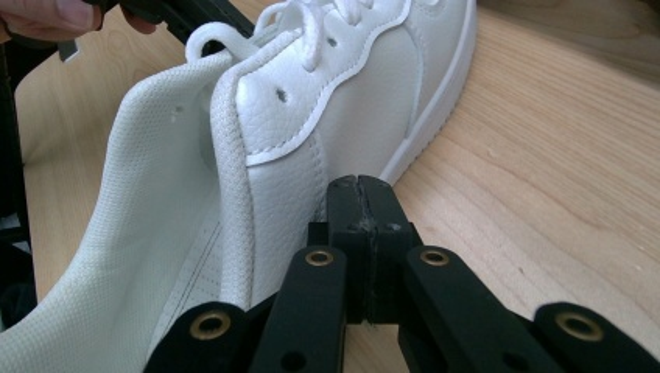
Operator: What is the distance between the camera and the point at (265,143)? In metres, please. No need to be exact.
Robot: 0.09 m.
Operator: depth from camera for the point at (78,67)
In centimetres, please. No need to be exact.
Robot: 34 cm.
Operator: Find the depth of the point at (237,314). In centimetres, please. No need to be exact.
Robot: 6 cm.
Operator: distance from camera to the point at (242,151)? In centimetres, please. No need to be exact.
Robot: 9 cm.
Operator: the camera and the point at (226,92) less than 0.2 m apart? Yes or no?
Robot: Yes.
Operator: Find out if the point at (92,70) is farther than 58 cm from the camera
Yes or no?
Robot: No.
